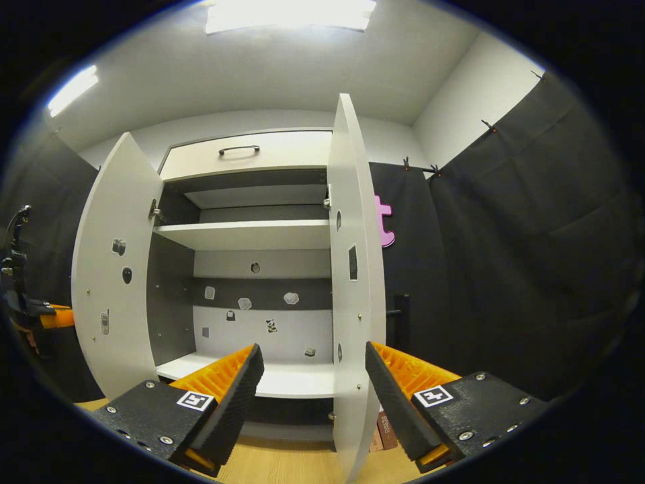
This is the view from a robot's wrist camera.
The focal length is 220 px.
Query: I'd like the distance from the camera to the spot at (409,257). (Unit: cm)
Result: 110
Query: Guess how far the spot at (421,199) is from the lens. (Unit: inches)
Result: 50
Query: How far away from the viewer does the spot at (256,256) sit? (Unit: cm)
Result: 80
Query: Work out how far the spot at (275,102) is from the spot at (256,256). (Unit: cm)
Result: 244
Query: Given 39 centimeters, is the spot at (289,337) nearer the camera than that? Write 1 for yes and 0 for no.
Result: 0
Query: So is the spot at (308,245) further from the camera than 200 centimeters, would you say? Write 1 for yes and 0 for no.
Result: 0
